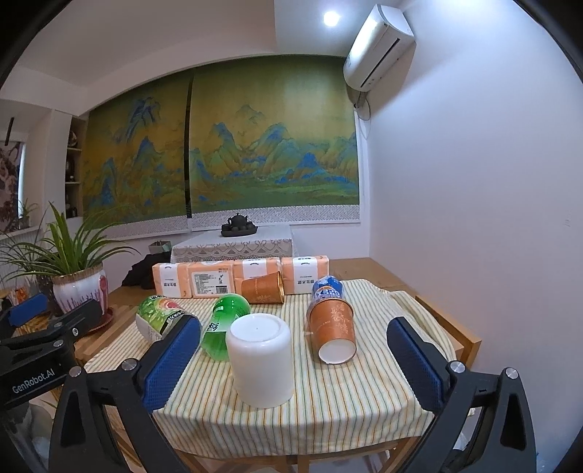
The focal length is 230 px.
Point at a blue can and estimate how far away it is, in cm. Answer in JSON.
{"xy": [328, 281], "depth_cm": 44.4}
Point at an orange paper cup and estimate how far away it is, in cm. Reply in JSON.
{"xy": [264, 289], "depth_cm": 47.5}
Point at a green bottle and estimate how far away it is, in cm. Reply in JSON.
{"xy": [229, 307], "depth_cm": 35.2}
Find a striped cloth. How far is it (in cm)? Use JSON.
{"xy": [359, 403], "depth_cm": 21.4}
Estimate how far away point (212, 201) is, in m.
1.85
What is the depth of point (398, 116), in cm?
115.9
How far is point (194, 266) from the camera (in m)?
0.52
